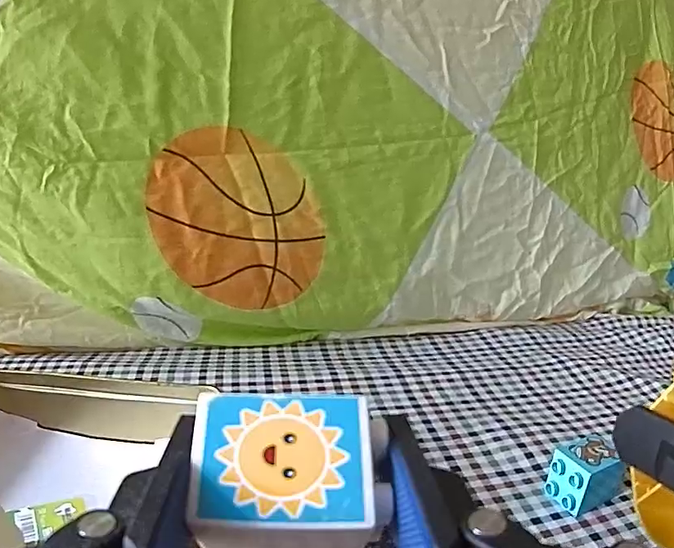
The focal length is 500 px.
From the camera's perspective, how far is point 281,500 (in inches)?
3.54

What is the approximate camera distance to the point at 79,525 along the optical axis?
6.7 cm

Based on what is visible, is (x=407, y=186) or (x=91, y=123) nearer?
(x=91, y=123)

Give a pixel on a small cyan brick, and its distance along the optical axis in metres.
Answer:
(584, 476), 0.236 metres

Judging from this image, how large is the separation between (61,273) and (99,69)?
18.0 centimetres

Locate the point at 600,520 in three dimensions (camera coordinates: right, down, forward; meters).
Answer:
(0.156, 0.137, 0.233)

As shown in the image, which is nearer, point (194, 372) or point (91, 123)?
point (91, 123)

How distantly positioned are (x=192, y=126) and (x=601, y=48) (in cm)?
47.1

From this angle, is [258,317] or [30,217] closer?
[30,217]

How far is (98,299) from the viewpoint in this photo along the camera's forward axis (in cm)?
41.0

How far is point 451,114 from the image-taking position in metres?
0.45

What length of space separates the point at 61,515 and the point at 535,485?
0.26 metres

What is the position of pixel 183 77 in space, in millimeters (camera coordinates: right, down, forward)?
(-122, -163, 374)

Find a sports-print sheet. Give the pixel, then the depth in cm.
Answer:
(224, 71), 38.3 cm

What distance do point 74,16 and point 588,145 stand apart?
1.752ft

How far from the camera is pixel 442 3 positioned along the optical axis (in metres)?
0.43

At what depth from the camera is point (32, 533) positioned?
6.56 inches

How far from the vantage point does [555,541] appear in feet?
0.73

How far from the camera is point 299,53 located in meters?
0.40
